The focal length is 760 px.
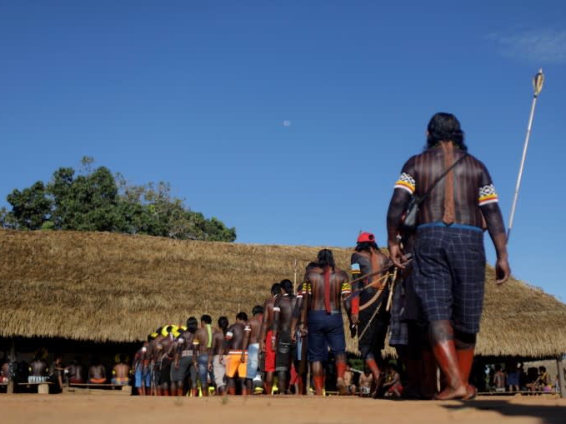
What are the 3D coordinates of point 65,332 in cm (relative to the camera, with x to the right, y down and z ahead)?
(-475, 264, 1672)

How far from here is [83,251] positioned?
20445 millimetres

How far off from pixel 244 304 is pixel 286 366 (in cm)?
798

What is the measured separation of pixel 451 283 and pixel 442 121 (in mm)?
1185

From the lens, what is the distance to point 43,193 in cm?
3821

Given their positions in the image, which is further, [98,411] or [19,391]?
[19,391]

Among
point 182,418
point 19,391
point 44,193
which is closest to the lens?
point 182,418

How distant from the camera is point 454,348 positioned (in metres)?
4.73

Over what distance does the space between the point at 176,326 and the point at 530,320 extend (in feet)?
29.3

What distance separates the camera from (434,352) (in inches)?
186

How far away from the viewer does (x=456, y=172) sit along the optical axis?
16.7 feet

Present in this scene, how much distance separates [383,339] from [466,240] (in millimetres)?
4037

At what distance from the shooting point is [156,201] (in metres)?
44.4

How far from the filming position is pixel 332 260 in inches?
362

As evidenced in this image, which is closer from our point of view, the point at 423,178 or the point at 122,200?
the point at 423,178

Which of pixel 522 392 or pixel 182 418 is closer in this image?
pixel 182 418

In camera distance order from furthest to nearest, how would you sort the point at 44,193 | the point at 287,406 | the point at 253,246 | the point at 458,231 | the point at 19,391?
1. the point at 44,193
2. the point at 253,246
3. the point at 19,391
4. the point at 458,231
5. the point at 287,406

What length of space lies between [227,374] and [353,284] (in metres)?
4.38

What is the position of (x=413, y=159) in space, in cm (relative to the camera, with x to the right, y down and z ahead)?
(90, -36, 522)

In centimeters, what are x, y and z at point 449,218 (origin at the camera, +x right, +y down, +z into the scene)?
(109, 4, 497)

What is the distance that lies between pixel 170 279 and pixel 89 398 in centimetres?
1433

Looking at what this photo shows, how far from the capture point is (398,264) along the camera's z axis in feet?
17.3

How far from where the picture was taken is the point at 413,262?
512 cm
